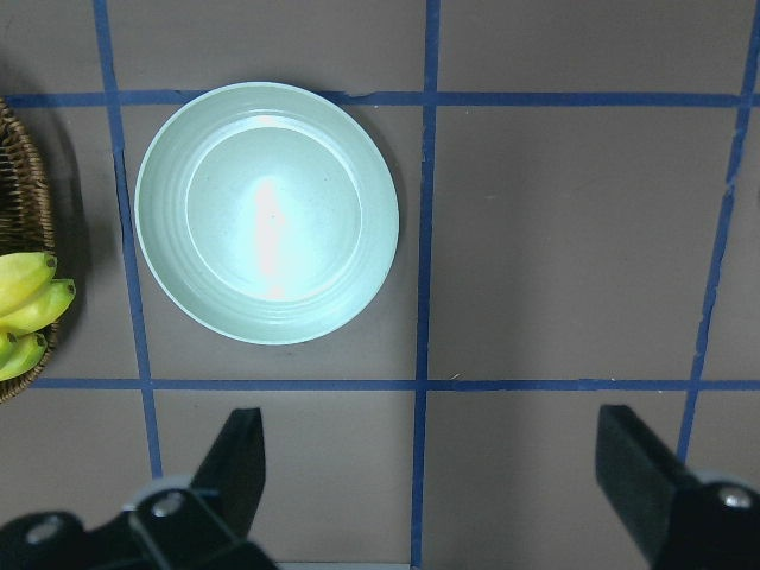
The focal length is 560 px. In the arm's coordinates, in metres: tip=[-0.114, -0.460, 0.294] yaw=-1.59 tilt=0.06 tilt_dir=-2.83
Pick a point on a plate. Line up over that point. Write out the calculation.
Plate: at (267, 207)
Spot straight below the gripper: (404, 234)
Gap right in the picture ≈ -0.106 m
Gap up in the picture ≈ 0.025 m
Picture right, in the arm's axes = (cos(yaw), sin(yaw)) = (cos(-1.59), sin(-1.59)) = (-0.019, -1.000)
Picture up, in the arm's axes = (-sin(yaw), cos(yaw)) = (1.000, -0.019)
Move = gap right × picture right + gap up × picture up = -0.106 × (-0.019, -1.000) + 0.025 × (1.000, -0.019) = (0.027, 0.106) m
New position = tip + move = (-0.114, -0.460) + (0.027, 0.106) = (-0.087, -0.354) m
Distance to move = √(0.027² + 0.106²) = 0.109 m
Lined up to begin with (within 0.02 m)? 0.109 ≥ 0.02, so no
